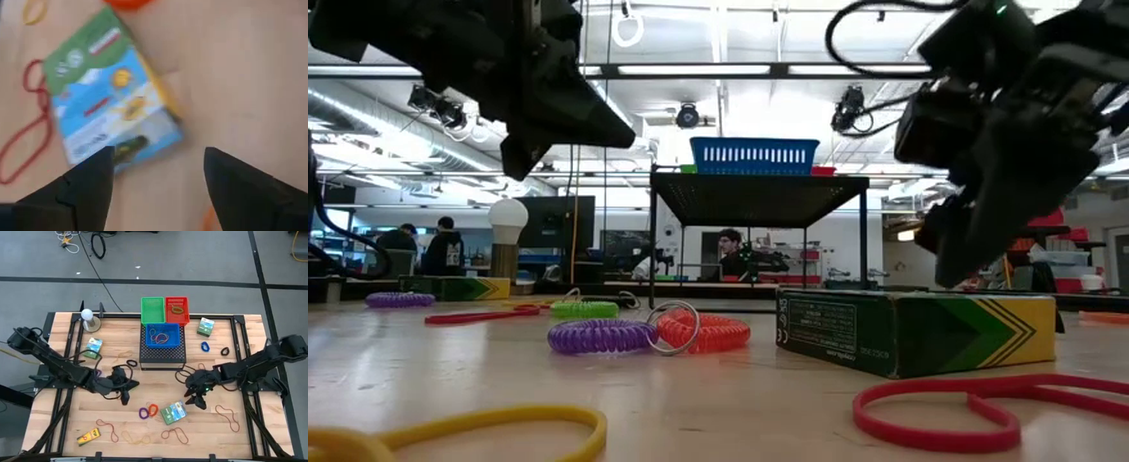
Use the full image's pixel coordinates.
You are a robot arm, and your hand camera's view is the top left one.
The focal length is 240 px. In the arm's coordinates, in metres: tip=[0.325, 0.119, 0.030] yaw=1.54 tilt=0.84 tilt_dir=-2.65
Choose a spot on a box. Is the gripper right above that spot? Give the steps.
Box: pixel (111, 118)
Going straight down, the gripper lands at: (192, 165)
Gap right in the picture ~ -0.040 m
Gap up in the picture ~ 0.028 m
Picture right, in the arm's axes = (cos(yaw), sin(yaw)) = (cos(1.54), sin(1.54)) = (0.031, 1.000)
Picture up, in the arm's axes = (-sin(yaw), cos(yaw)) = (-1.000, 0.031)
Move = gap right * picture right + gap up * picture up = -0.040 * (0.031, 1.000) + 0.028 * (-1.000, 0.031) = (-0.029, -0.039) m
New position = tip + move = (0.325, 0.119) + (-0.029, -0.039) = (0.296, 0.080) m
Distance to move = sqrt((-0.029)**2 + (-0.039)**2) = 0.049 m
Lined up (within 0.02 m)? 0.049 >= 0.02, so no
